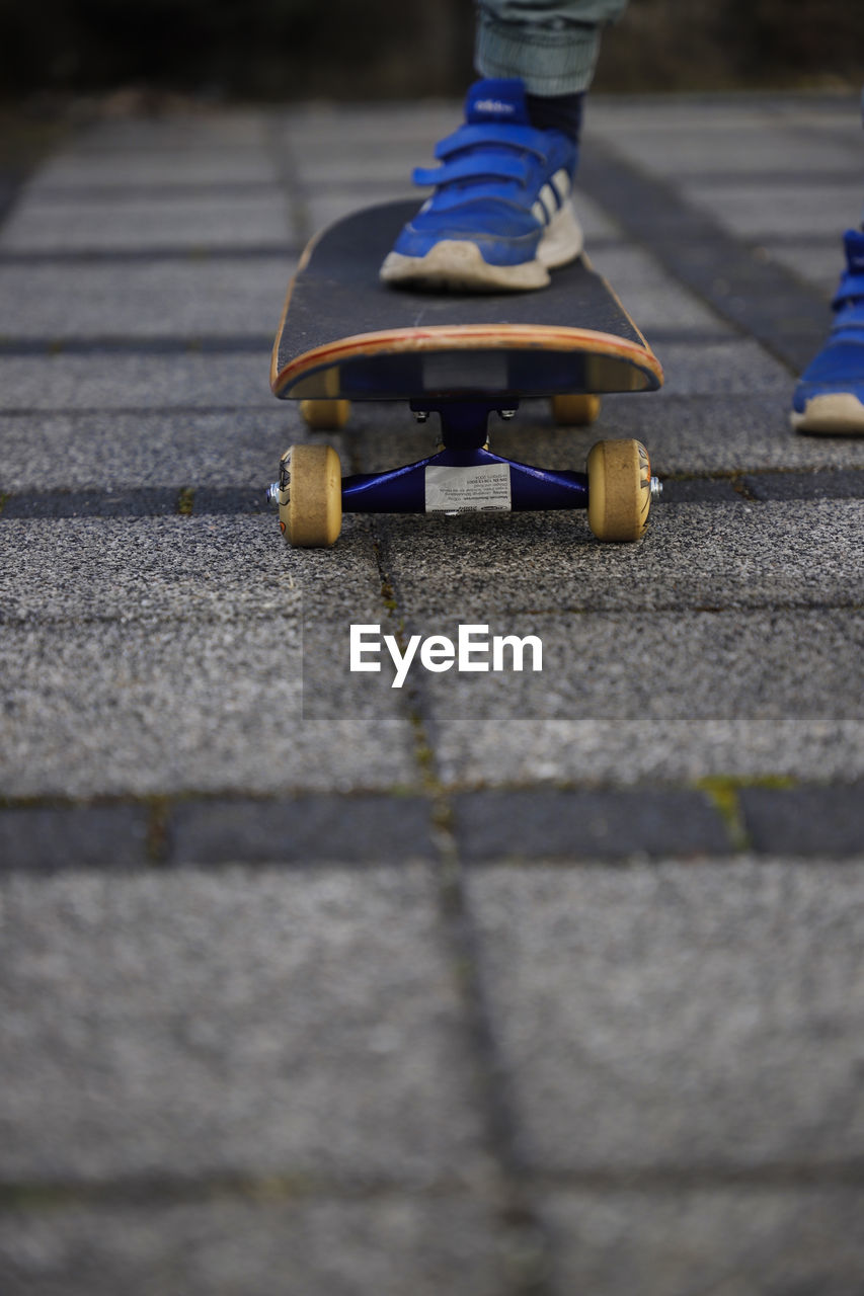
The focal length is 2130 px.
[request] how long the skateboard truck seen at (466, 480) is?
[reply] Maybe 21.3 centimeters.
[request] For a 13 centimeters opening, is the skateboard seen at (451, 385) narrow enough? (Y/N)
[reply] N
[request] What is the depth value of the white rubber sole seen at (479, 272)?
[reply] Its depth is about 123.3 centimeters.
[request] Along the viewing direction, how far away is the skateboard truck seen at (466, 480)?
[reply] It's roughly 116.1 centimeters from the lens.
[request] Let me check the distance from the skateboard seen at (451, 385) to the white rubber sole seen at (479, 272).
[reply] ~13.1 centimeters
